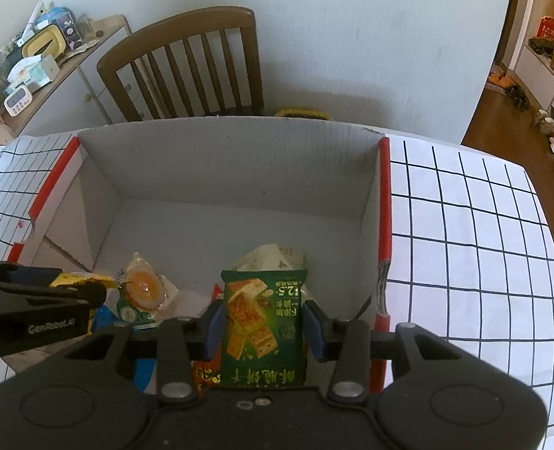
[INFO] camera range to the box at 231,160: 23.7 centimetres
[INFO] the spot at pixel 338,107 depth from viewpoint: 103.6 centimetres
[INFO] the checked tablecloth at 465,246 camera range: 24.7 centimetres
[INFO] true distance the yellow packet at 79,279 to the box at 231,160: 15.2 centimetres
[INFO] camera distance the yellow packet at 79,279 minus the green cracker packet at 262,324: 3.4 centimetres
